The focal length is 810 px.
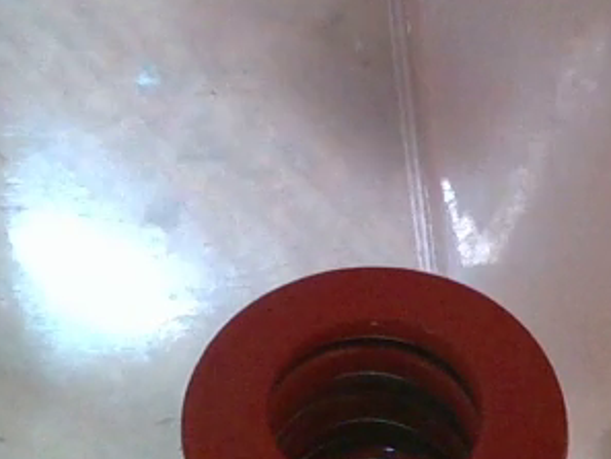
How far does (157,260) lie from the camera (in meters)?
0.135

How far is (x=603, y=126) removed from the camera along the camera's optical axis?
0.129 m

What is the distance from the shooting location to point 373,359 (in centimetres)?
6.9

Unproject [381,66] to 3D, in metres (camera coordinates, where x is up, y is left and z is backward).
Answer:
(0.024, -0.012, -0.120)

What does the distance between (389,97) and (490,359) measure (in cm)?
6.7

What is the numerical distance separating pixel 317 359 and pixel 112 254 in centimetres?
7.4

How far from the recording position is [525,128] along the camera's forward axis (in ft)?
0.418

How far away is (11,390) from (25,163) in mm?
45

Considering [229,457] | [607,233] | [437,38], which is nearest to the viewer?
[229,457]

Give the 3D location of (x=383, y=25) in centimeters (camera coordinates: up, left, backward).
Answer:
(3.0, -1.2, -11.7)

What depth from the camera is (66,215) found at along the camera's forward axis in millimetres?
129

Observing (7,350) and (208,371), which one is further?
(7,350)

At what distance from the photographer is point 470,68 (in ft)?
0.398

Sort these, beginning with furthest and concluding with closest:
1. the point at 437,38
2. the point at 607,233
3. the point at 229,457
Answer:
the point at 607,233 → the point at 437,38 → the point at 229,457

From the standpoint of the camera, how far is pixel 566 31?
12.0 centimetres

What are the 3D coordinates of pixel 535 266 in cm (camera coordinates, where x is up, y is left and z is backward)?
(-0.7, -4.2, -14.2)

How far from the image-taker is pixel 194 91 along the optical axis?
0.394ft

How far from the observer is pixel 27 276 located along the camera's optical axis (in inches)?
5.28

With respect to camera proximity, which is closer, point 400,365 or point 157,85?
point 400,365
